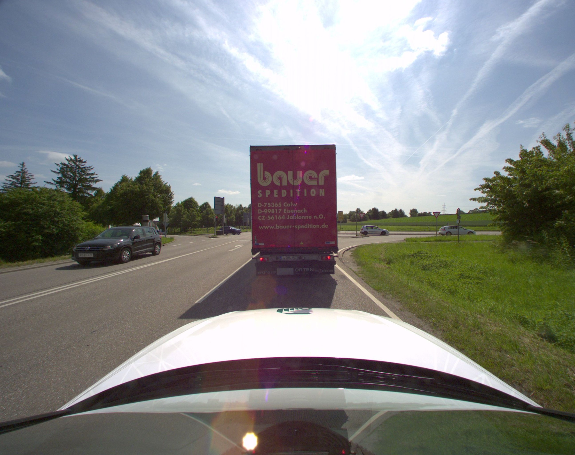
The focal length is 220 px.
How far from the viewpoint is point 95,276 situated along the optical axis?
6926mm

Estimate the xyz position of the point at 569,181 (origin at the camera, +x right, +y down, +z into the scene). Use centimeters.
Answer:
(818, -130, 634)

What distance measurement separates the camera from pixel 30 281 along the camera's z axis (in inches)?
251

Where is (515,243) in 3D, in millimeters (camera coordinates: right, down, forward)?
(10592, 785, 10175)

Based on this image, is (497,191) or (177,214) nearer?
(497,191)

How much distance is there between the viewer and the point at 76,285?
19.0 feet

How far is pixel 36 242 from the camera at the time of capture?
12.8m

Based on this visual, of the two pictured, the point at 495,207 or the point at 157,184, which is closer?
the point at 495,207

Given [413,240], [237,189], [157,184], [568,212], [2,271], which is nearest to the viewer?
[237,189]

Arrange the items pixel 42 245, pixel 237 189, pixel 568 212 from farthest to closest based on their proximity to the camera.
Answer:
pixel 42 245 → pixel 568 212 → pixel 237 189

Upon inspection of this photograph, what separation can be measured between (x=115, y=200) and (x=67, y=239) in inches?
708

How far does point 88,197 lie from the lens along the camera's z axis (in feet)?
152

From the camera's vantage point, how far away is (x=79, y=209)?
15.7 metres

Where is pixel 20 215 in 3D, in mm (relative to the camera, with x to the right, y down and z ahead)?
(-16421, -653, 13056)

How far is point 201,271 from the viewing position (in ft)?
24.4

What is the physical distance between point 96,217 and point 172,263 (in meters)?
39.4

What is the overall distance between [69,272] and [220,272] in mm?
5433

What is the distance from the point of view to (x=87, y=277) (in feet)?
22.1

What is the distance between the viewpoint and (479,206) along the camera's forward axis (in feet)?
37.4

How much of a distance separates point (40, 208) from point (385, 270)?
19686mm

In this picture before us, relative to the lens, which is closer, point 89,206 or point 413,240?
point 413,240

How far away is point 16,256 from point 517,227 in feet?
88.9

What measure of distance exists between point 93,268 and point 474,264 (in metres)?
14.3
